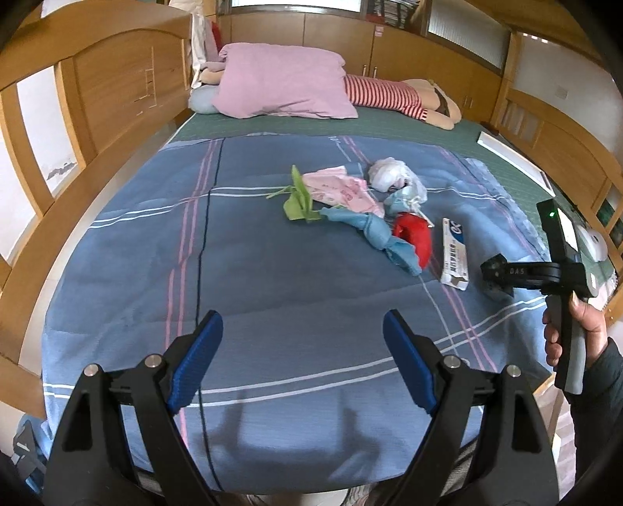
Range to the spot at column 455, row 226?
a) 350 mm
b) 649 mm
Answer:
a
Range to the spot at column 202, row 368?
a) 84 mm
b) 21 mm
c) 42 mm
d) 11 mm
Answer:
a
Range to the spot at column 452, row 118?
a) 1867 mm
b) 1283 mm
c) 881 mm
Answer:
c
